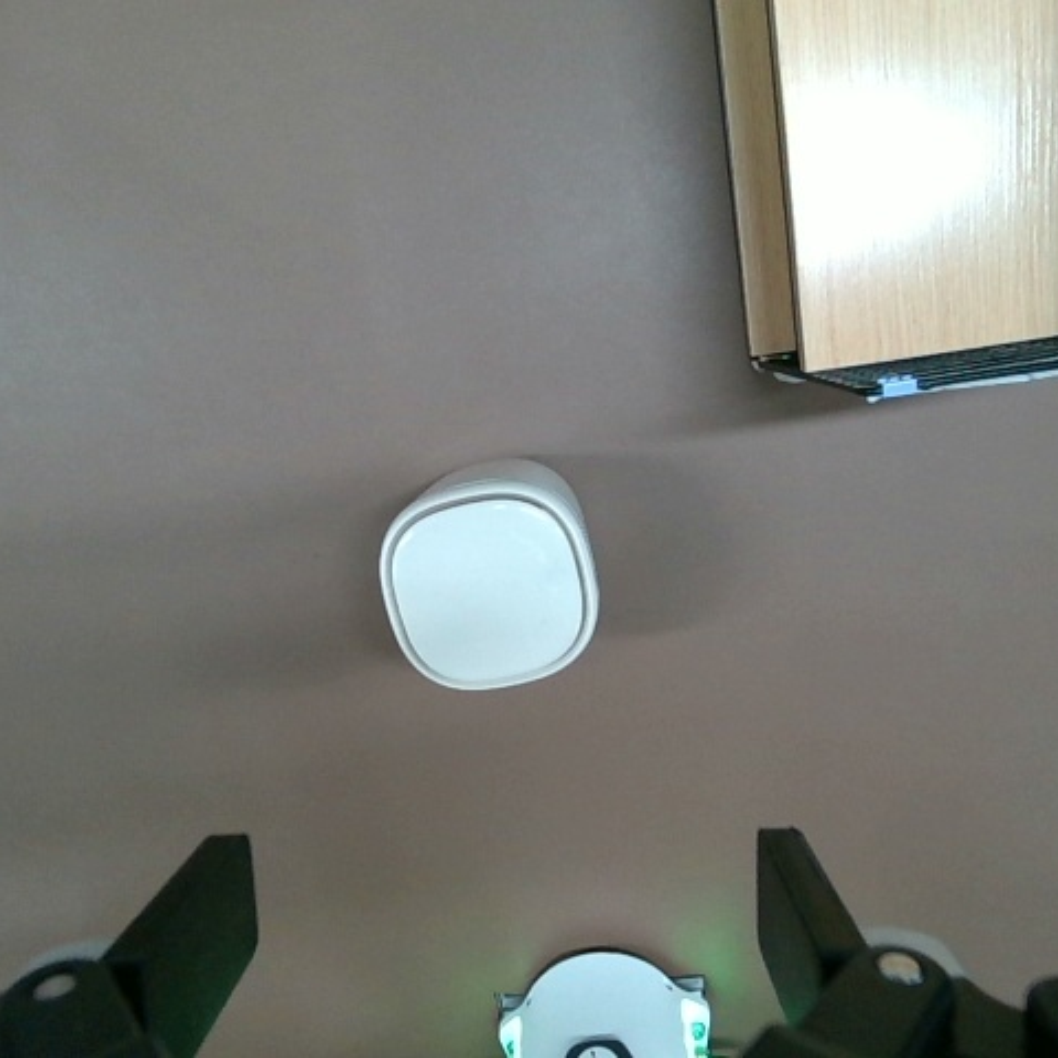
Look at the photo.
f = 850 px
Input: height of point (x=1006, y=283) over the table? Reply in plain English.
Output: Its height is 16.3 cm.
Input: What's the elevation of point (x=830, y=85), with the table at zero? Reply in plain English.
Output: It's 16.2 cm up.
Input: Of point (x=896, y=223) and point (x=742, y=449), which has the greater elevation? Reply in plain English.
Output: Point (x=896, y=223) is higher.
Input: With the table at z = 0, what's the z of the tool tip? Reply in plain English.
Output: The drop is 51.0 cm.
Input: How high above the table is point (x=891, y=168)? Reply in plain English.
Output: Its height is 16.2 cm.
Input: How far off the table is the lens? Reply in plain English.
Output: It's 64.8 cm up.
